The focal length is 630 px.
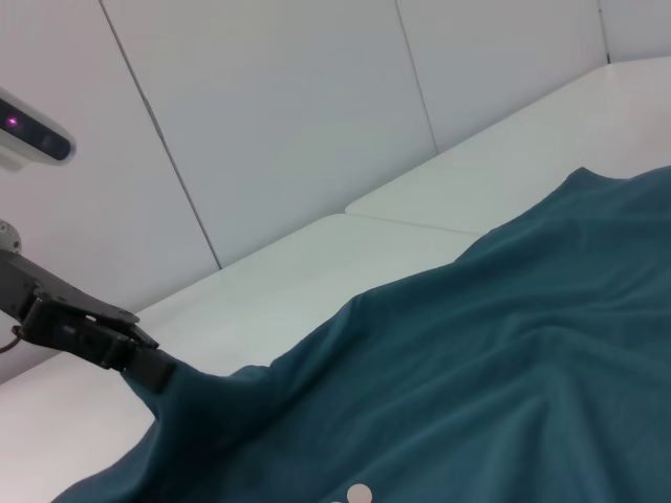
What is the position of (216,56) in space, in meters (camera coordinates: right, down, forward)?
(-0.154, -0.245, 0.788)

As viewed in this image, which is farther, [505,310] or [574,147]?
[574,147]

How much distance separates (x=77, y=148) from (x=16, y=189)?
7.8 cm

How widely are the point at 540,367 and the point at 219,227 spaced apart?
0.531 meters

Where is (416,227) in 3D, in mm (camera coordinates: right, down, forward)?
(85, -30, 713)

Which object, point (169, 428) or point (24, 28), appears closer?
point (169, 428)

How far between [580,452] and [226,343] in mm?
367

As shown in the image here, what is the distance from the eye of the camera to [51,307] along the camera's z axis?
361mm

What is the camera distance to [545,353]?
1.318ft

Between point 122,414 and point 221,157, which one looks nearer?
point 122,414

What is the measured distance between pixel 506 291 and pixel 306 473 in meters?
0.218

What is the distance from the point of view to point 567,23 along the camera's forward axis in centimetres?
106.1

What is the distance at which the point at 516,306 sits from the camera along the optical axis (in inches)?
18.51

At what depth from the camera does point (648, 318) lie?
0.405m

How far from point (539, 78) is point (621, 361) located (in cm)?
79.3

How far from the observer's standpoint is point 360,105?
903mm

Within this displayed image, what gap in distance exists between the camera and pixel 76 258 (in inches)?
29.45

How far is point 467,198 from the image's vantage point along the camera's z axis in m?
0.744

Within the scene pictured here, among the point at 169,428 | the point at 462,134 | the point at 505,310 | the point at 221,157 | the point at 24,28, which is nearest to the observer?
the point at 169,428

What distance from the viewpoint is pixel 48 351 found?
0.742 meters

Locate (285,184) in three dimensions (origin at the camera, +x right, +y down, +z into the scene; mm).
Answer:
(-76, -96, 866)

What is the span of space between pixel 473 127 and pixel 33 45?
24.98 inches

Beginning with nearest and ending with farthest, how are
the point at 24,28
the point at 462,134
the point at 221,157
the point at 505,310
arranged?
the point at 505,310 < the point at 24,28 < the point at 221,157 < the point at 462,134
